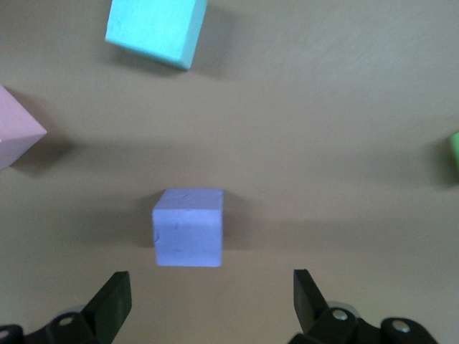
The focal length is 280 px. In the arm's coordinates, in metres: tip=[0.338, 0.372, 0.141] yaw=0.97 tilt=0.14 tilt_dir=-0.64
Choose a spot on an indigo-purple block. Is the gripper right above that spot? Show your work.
Indigo-purple block: pixel (187, 214)
Where the gripper would land: (217, 222)
Offset right in the picture ≈ -0.026 m
Offset up in the picture ≈ 0.006 m
Picture right, in the arm's axes = (cos(yaw), sin(yaw)) = (cos(0.97), sin(0.97)) = (0.565, 0.825)
Picture up, in the arm's axes = (-sin(yaw), cos(yaw)) = (-0.825, 0.565)
Move = offset right · picture right + offset up · picture up = -0.026 · (0.565, 0.825) + 0.006 · (-0.825, 0.565) = (-0.020, -0.018) m
Goal = tip + move = (0.338, 0.372) + (-0.020, -0.018) = (0.318, 0.354) m
Length of the move = √((-0.020)² + (-0.018)²) = 0.027 m
Lined up (within 0.02 m)? 0.027 ≥ 0.02, so no
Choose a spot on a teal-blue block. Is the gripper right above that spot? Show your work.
Teal-blue block: pixel (158, 29)
Where the gripper would land: (217, 222)
Offset right in the picture ≈ -0.039 m
Offset up in the picture ≈ 0.149 m
Picture right, in the arm's axes = (cos(yaw), sin(yaw)) = (cos(0.97), sin(0.97)) = (0.565, 0.825)
Picture up, in the arm's axes = (-sin(yaw), cos(yaw)) = (-0.825, 0.565)
Move = offset right · picture right + offset up · picture up = -0.039 · (0.565, 0.825) + 0.149 · (-0.825, 0.565) = (-0.145, 0.052) m
Goal = tip + move = (0.338, 0.372) + (-0.145, 0.052) = (0.193, 0.424) m
Length of the move = √((-0.145)² + 0.052²) = 0.154 m
Lined up (within 0.02 m)? 0.154 ≥ 0.02, so no
